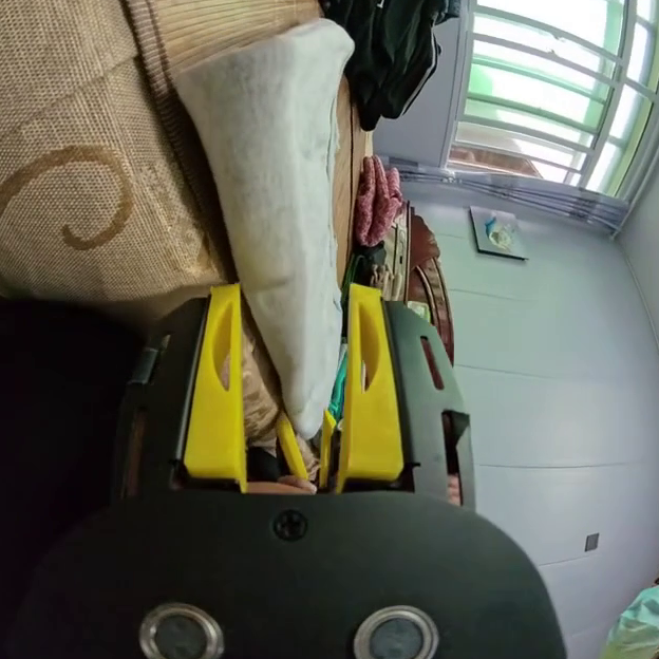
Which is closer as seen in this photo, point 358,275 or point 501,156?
point 358,275

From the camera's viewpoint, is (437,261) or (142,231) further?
(437,261)

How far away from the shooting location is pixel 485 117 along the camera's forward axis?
251.1 centimetres

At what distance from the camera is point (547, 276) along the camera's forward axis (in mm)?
2687

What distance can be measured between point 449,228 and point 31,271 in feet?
11.085

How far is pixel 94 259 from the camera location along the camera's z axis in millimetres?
135

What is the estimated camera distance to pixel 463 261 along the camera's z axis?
9.146 feet

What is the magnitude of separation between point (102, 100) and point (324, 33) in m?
0.255

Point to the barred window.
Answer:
(561, 52)

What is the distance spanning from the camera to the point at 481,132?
8.771 ft

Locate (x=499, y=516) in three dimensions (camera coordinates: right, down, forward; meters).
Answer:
(1.267, 1.379, 1.787)

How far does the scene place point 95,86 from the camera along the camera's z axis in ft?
0.255

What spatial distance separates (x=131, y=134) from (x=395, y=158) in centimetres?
334.7

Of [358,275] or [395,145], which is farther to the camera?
[395,145]

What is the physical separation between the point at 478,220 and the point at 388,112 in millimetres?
2398

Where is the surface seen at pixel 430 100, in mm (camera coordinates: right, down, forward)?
(1025, -2068, 2203)

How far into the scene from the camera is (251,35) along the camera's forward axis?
0.175 metres

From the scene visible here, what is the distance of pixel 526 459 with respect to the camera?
1.961 meters
